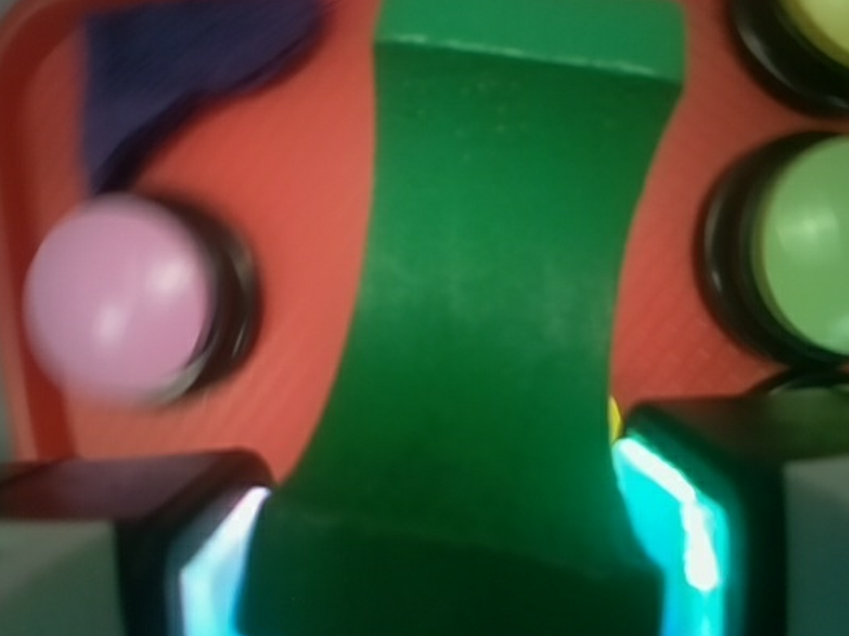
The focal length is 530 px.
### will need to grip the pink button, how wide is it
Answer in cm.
8.4 centimetres

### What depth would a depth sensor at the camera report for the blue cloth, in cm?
20.0 centimetres

